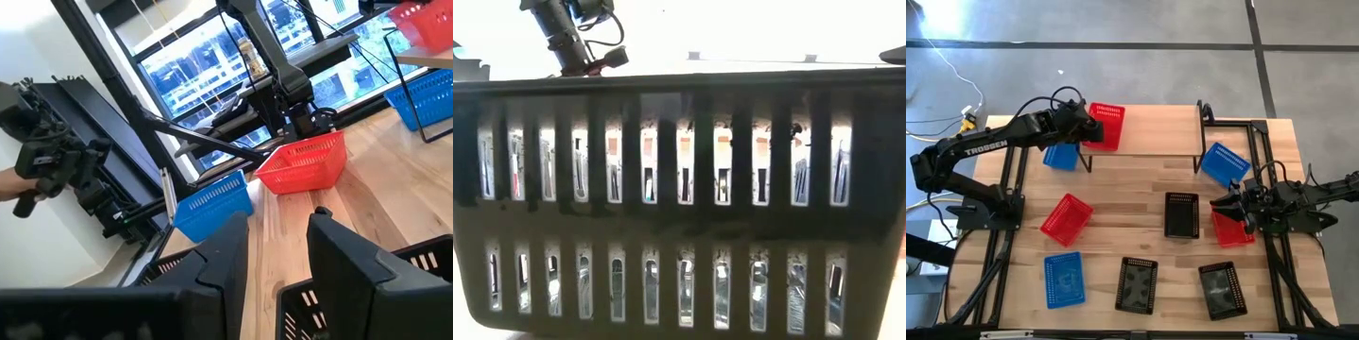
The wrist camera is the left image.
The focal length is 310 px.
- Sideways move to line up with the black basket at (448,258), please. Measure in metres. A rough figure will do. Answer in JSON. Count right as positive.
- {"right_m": 0.15}
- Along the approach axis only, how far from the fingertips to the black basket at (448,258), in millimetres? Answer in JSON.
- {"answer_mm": 110}
